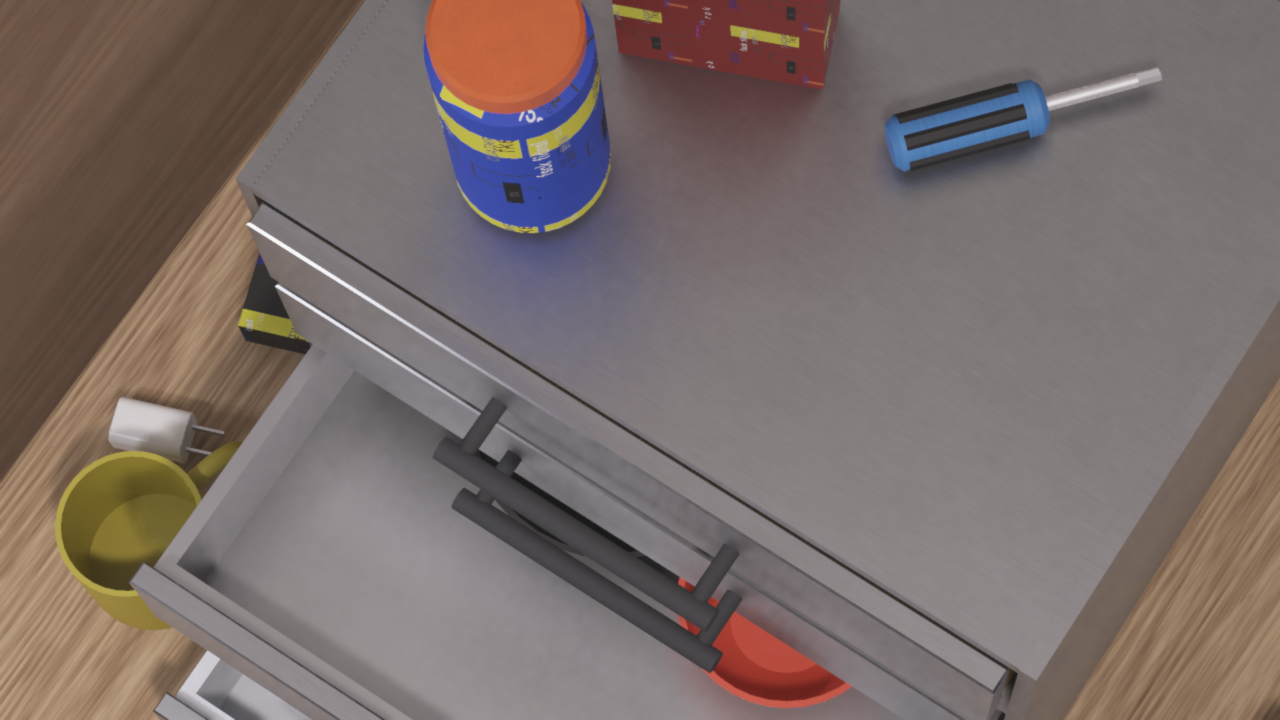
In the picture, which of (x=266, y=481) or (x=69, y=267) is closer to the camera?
(x=266, y=481)

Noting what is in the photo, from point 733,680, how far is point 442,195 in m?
0.298

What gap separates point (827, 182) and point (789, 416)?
0.336ft

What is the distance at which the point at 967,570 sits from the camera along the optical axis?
4.514 ft

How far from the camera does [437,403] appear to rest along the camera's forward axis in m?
1.534

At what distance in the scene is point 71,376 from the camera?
2675mm

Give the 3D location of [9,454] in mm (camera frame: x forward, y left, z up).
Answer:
(2658, 488, -73)

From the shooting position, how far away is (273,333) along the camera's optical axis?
1833 millimetres

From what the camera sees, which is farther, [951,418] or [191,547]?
[191,547]

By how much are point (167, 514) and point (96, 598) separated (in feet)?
0.241

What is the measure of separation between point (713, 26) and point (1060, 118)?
6.03 inches

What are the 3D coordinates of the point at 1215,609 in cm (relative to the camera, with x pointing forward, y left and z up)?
(179.6, -30.1, -13.0)

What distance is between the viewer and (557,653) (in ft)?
5.328

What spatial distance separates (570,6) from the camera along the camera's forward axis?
1.294m

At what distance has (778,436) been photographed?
1.395m

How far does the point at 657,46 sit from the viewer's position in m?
1.431

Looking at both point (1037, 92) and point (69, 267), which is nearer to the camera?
point (1037, 92)
